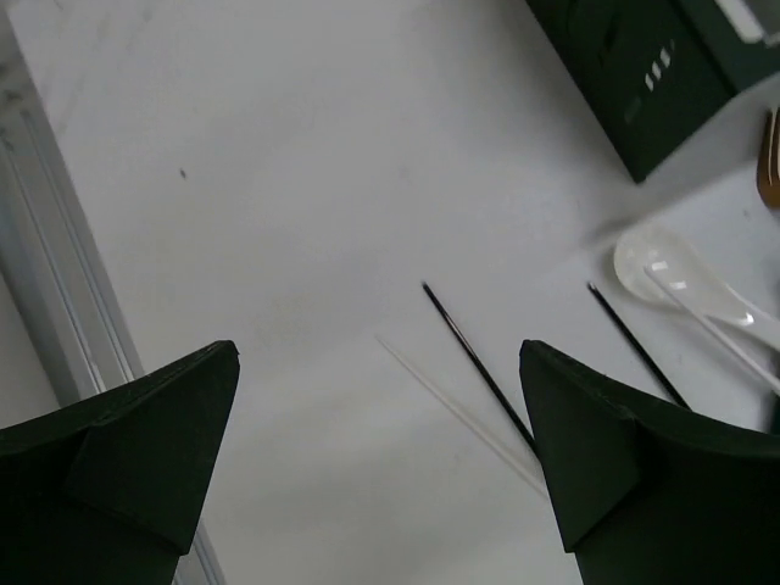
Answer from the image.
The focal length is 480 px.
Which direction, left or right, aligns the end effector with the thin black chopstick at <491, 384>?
right
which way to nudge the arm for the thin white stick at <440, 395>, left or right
right
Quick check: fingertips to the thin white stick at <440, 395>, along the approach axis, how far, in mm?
about 67 mm
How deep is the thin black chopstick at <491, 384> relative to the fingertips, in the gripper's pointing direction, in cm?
about 6.9 cm
